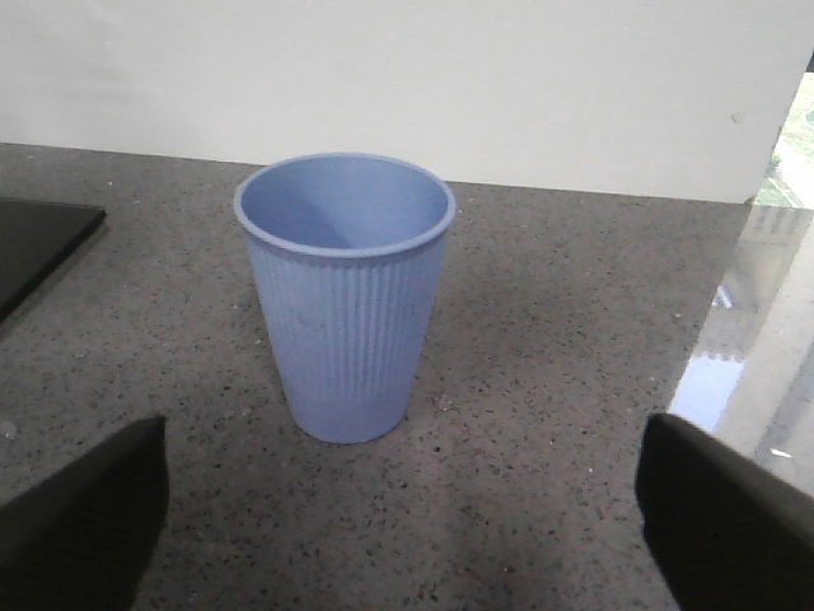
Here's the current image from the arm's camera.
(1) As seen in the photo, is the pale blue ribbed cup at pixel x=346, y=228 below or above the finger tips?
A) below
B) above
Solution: B)
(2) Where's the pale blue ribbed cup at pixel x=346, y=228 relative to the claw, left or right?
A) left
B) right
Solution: A)
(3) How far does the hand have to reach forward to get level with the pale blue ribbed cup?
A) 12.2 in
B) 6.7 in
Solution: B)
